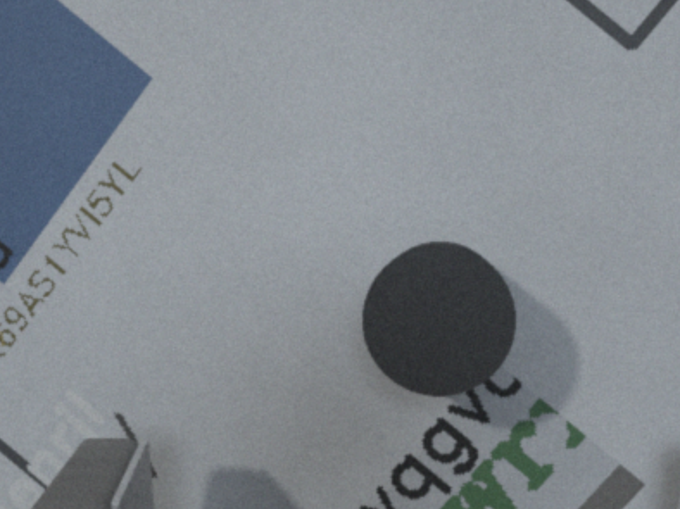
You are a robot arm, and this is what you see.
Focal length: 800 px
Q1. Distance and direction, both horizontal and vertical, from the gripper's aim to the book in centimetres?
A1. left by 2.4 and up by 2.8

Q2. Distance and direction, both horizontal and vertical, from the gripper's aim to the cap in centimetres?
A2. right by 0.2 and up by 2.6

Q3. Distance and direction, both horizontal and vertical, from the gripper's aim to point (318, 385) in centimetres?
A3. left by 1.3 and up by 1.0

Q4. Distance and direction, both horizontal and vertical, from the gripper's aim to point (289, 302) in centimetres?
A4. left by 1.8 and up by 2.1

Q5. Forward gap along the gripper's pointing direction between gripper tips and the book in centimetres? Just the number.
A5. 2.3

